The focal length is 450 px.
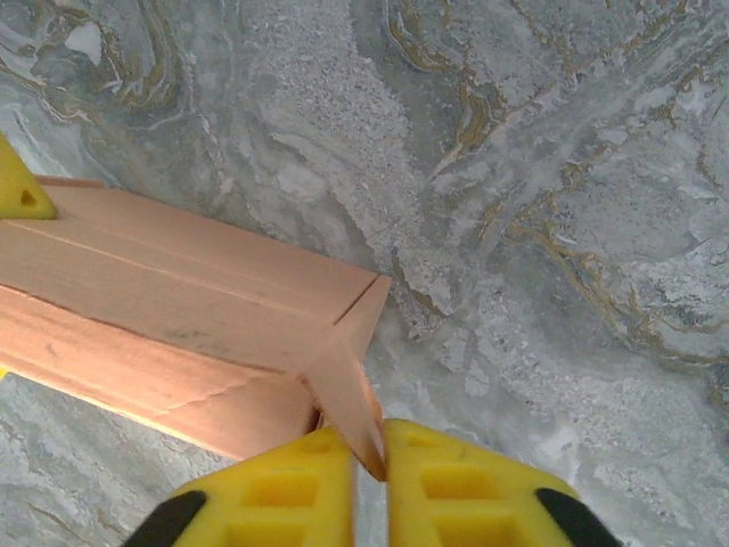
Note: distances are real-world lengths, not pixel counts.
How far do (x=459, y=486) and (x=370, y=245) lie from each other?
0.146m

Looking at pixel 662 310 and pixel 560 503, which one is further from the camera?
pixel 662 310

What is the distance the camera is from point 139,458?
0.751ft

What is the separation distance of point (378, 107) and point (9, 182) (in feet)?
0.476

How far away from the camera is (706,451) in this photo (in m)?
0.196

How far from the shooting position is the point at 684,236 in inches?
7.61

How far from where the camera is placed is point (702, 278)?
0.633 feet

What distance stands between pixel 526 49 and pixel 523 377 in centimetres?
14.9

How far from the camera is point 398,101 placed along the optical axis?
20.6 cm

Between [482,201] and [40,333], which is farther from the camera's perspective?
[482,201]

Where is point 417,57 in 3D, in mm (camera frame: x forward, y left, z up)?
(204, -24, 100)

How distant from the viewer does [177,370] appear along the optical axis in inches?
3.82

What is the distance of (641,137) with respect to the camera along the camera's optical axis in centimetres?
19.4

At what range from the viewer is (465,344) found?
0.207 metres

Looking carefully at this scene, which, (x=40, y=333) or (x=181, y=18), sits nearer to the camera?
(x=40, y=333)

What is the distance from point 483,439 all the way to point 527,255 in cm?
8.8

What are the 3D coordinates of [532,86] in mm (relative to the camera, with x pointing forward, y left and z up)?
(199, -75, 85)

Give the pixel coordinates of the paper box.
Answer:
(171, 302)
